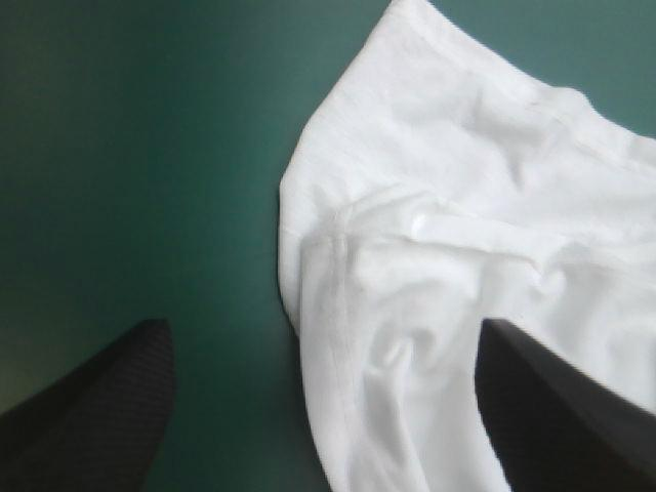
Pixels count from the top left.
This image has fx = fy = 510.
* **the spot at (334, 243) or the spot at (432, 32) nearer camera:** spot at (334, 243)
* **the spot at (142, 233) or the spot at (436, 82) in front:** spot at (142, 233)
* **camera depth of the spot at (167, 172) (centimetres):** 23.7
* **depth at the spot at (167, 114) (centimetres):** 24.4
